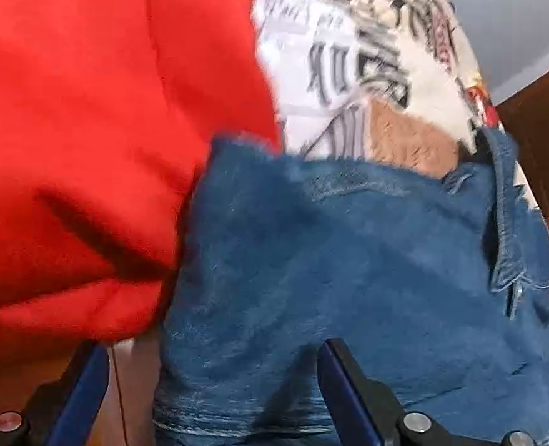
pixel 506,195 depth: 23.7 cm.
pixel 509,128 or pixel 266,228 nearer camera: Pixel 266,228.
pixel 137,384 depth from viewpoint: 13.9 cm.
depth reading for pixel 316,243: 14.8 cm.
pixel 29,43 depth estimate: 12.0 cm.
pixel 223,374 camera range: 11.2 cm.
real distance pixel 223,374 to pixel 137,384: 5.1 cm.
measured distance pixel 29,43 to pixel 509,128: 236.3 cm.
